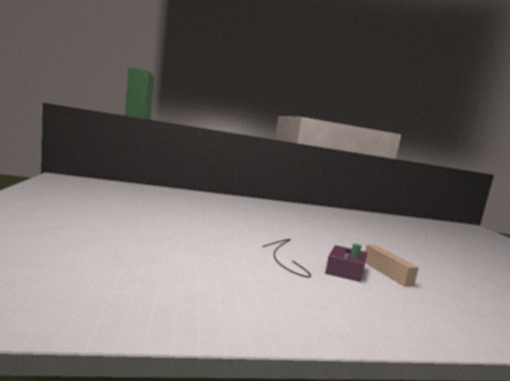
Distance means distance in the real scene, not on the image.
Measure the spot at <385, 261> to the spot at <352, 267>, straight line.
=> 11.0 centimeters.
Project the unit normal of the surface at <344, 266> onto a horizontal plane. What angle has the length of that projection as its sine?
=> 89 degrees.
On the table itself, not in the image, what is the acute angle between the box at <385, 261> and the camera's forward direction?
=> 22 degrees.
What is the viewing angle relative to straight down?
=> 81 degrees.
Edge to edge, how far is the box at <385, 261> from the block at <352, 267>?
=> 2.8 centimeters.
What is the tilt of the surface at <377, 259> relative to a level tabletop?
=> 90 degrees.
